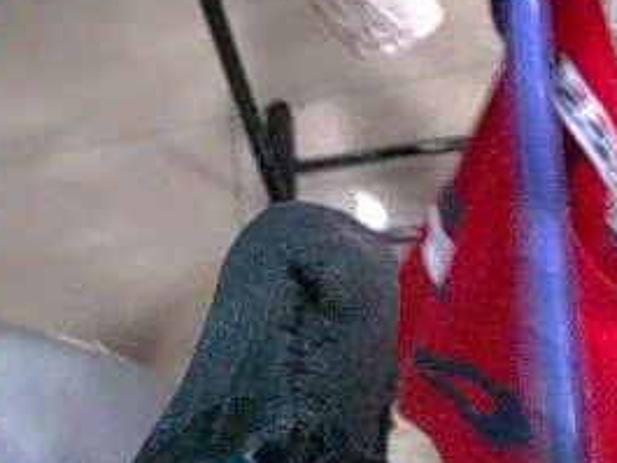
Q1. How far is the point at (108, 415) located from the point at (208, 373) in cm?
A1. 35.9 cm

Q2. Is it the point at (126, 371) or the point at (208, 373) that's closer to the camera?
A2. the point at (208, 373)

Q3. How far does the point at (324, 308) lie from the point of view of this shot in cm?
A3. 7.5 cm

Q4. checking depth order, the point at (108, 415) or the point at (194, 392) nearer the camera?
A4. the point at (194, 392)

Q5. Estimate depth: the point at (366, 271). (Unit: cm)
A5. 7.5 cm

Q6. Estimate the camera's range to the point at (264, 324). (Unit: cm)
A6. 7.7 cm

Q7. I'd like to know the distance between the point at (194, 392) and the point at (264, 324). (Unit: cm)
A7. 0.7 cm

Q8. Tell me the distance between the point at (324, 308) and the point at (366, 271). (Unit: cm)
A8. 0.4 cm

